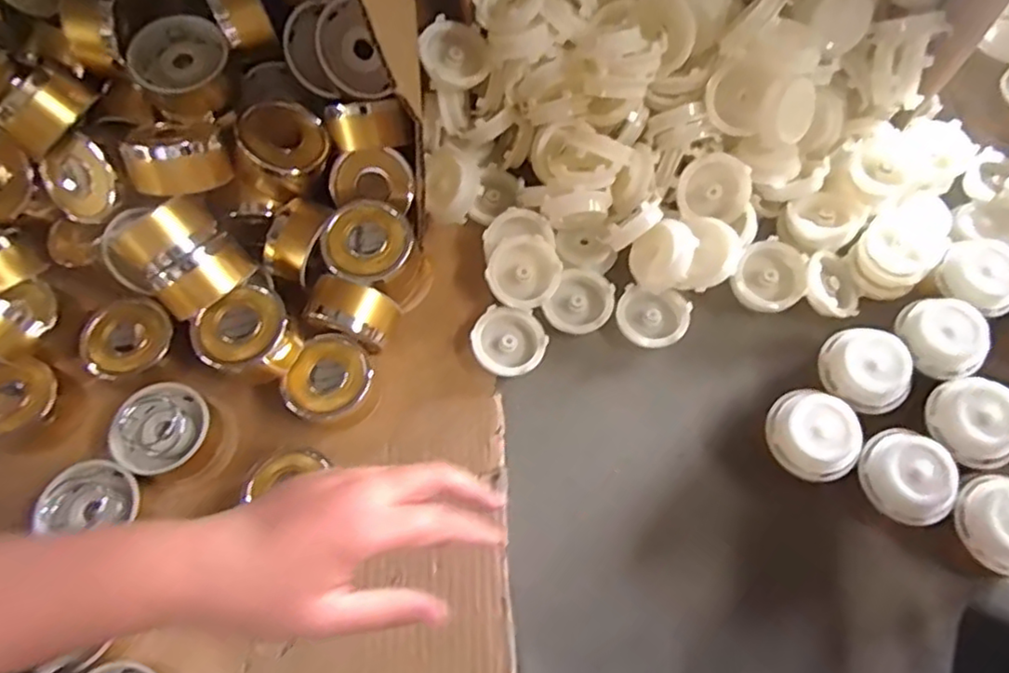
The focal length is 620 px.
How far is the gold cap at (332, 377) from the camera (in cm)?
47.9
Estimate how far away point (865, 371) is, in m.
0.448
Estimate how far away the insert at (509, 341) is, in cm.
50.2
